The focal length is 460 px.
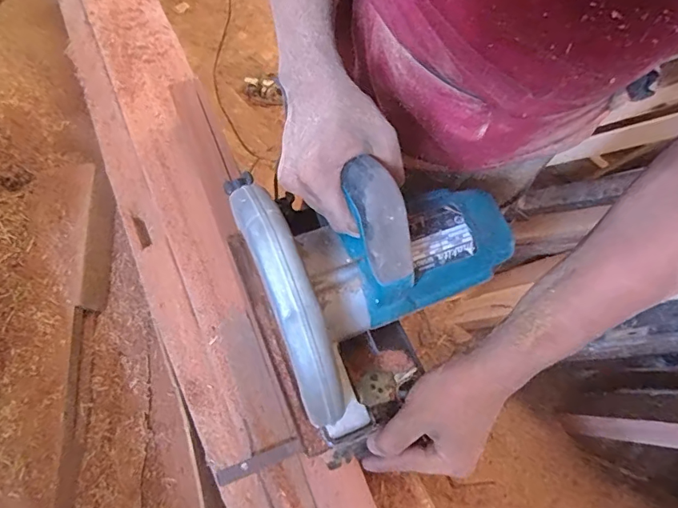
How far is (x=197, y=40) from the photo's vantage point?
6.038 feet

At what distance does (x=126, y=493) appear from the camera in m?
0.727

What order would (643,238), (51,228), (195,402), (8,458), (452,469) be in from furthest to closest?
(51,228)
(8,458)
(195,402)
(452,469)
(643,238)

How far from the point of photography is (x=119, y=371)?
30.72 inches

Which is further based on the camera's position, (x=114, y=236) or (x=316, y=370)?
(x=114, y=236)

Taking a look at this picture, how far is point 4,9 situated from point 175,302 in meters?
1.387

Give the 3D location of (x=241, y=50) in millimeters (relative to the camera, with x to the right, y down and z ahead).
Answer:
(-394, -812, 1801)

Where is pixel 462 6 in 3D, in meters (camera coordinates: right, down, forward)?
(0.070, -0.144, 0.277)

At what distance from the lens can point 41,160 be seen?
2.892 ft

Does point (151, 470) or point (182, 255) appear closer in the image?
point (182, 255)

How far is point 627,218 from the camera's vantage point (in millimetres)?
329

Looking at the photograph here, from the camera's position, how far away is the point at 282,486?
399 mm

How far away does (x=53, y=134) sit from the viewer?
2.948ft

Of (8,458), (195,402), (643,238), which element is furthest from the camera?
(8,458)

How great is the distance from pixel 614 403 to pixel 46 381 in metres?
1.053

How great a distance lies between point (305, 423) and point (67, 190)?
0.703 metres

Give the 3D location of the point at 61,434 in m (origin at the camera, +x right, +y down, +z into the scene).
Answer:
(-0.441, 0.287, 0.684)

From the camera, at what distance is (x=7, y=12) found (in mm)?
1309

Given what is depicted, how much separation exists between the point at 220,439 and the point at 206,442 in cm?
2.6

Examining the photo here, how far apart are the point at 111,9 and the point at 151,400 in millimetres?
684

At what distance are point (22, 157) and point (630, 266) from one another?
101.5cm

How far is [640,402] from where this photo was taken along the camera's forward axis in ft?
3.086

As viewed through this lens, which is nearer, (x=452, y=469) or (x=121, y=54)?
(x=452, y=469)
